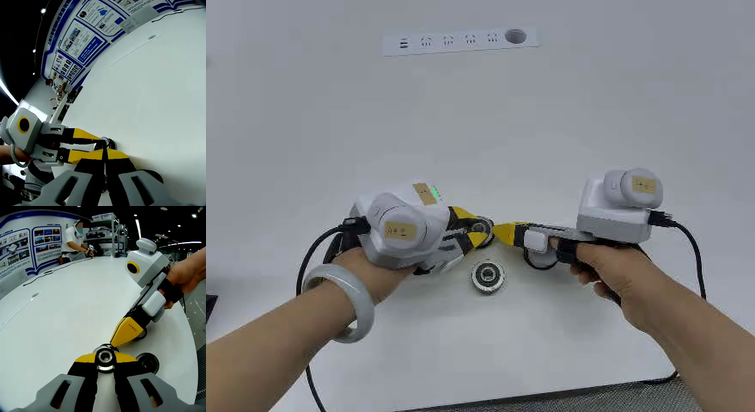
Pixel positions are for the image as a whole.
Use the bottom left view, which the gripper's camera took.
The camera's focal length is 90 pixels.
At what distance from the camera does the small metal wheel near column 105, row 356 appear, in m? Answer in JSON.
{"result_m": 0.126}

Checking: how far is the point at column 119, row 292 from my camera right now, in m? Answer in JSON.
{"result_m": 0.308}

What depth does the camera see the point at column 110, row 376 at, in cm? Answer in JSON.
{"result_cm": 10.8}

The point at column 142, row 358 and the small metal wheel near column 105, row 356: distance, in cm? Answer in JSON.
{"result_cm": 5.7}

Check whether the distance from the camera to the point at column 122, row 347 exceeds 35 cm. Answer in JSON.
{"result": false}

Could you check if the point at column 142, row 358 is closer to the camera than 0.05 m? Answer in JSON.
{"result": false}

